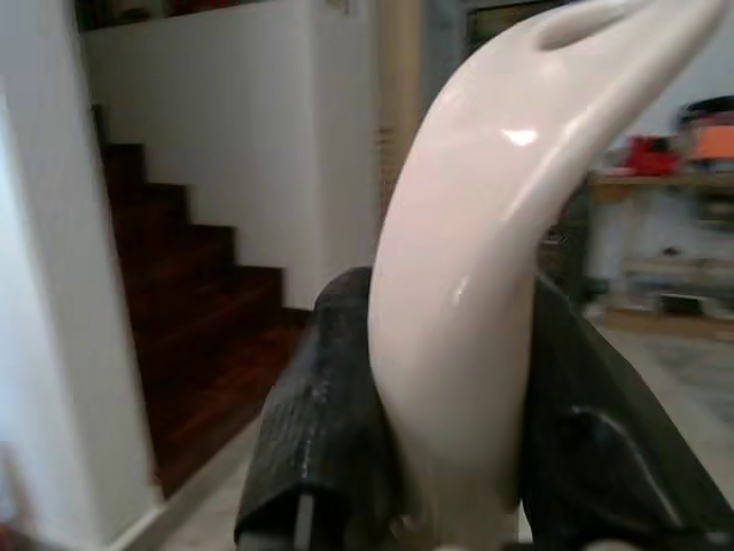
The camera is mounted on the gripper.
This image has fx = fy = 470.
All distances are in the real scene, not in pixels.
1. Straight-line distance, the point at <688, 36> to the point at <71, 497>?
1192 mm.
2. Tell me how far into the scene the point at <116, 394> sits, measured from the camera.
949 mm.
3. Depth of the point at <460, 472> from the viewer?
64 mm.
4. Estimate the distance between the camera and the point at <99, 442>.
917 mm.
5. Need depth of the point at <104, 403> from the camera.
925 mm.
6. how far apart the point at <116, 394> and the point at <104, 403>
29 mm.
